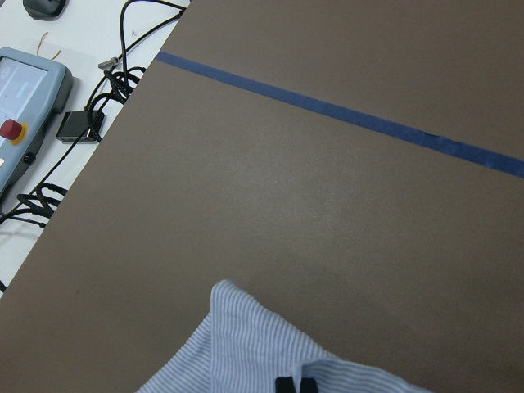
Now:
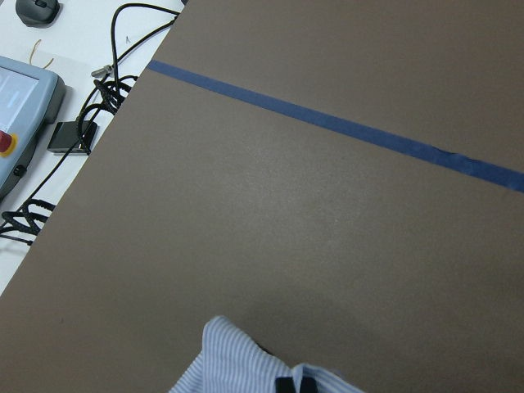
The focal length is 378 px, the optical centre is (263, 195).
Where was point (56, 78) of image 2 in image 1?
[64, 69]
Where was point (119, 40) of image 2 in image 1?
[127, 33]
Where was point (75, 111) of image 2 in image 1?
[83, 101]
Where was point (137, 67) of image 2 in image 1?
[143, 59]
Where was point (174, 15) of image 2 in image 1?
[179, 10]
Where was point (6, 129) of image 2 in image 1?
[16, 118]
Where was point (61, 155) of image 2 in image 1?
[70, 143]
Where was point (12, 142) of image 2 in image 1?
[22, 130]
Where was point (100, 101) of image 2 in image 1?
[108, 91]
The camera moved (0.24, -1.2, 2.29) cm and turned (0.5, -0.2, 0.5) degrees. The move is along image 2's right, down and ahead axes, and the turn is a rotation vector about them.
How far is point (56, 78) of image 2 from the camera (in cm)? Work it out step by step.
Same point in image 1: (64, 69)
Lens distortion: small
With the camera's turn undone = (64, 69) rotated by (-0.5, 0.2, -0.5) degrees = (65, 75)
Shift in x = 65 - 56 = 9 px, too small to triangulate
Depth ≈ 55.9 cm
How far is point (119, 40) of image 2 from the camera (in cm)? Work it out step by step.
Same point in image 1: (127, 33)
Lens distortion: small
With the camera's turn undone = (127, 33) rotated by (-0.5, 0.2, -0.5) degrees = (128, 38)
Shift in x = 128 - 119 = 9 px, too small to triangulate
Depth ≈ 57.6 cm
